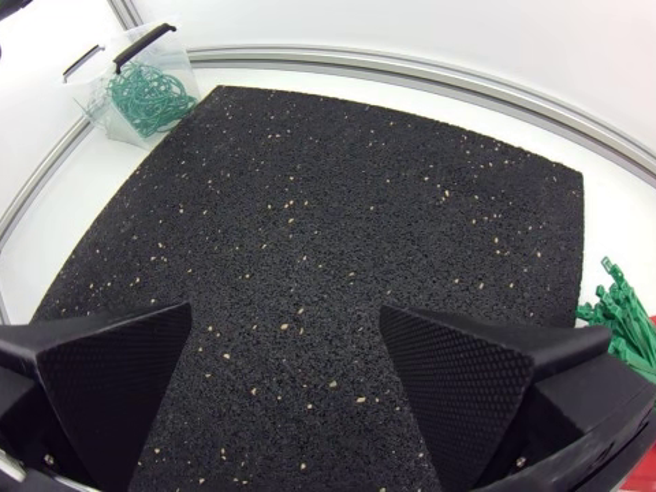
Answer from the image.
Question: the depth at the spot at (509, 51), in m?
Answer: 0.32m

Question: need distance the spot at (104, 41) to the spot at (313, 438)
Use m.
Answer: 0.78m

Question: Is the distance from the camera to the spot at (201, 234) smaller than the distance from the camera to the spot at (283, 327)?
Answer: No

